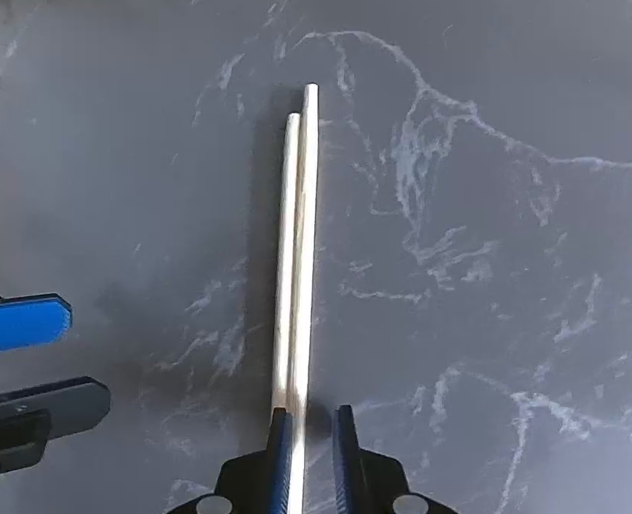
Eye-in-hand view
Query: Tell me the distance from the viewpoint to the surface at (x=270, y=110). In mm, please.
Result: ~143 mm
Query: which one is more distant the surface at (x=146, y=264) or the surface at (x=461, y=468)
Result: The surface at (x=146, y=264)
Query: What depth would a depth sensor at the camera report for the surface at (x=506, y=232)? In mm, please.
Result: ~117 mm
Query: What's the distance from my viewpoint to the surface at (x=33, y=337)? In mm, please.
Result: ~126 mm
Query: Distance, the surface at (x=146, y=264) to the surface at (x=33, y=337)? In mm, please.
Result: ~48 mm
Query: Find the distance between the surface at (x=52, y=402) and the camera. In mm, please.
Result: ~97 mm
